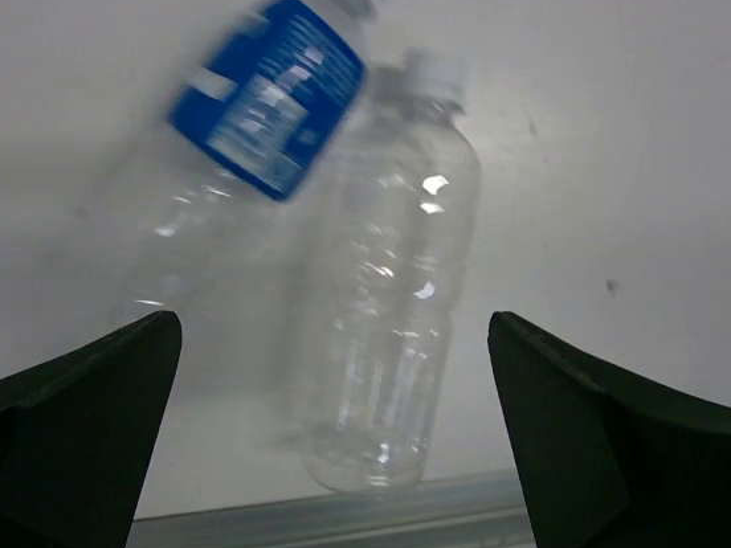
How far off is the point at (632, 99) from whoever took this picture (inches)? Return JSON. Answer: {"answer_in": 11.6}
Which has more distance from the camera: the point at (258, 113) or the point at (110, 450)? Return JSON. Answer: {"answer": "point at (258, 113)"}
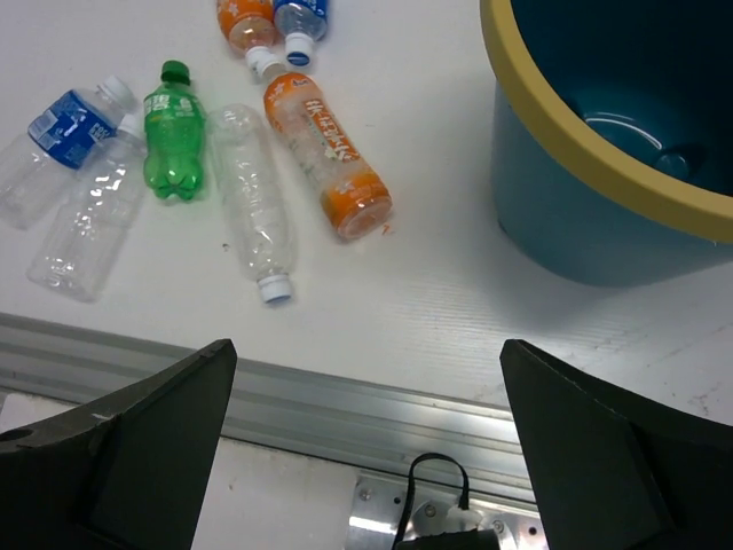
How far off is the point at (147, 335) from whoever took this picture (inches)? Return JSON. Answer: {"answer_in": 19.4}
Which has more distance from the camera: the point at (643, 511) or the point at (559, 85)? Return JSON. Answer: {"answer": "point at (559, 85)"}
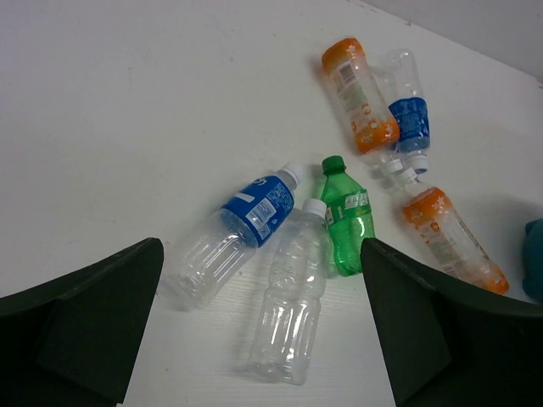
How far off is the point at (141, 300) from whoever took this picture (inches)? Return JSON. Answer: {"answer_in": 5.0}
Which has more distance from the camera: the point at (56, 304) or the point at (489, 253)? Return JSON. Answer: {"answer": "point at (489, 253)"}
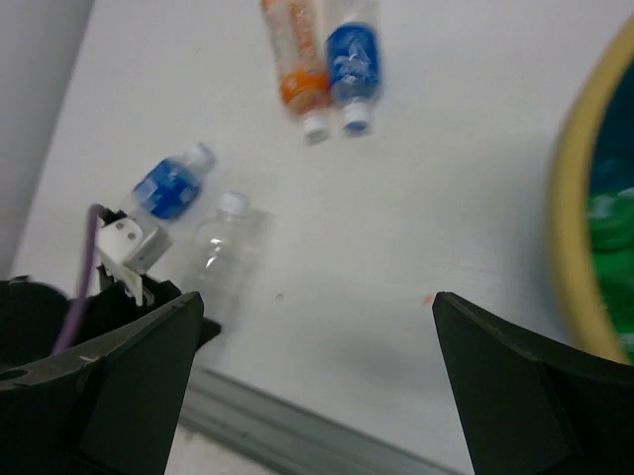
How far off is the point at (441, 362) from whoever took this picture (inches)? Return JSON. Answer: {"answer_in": 16.0}
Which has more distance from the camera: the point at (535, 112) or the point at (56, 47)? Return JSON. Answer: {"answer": "point at (56, 47)"}
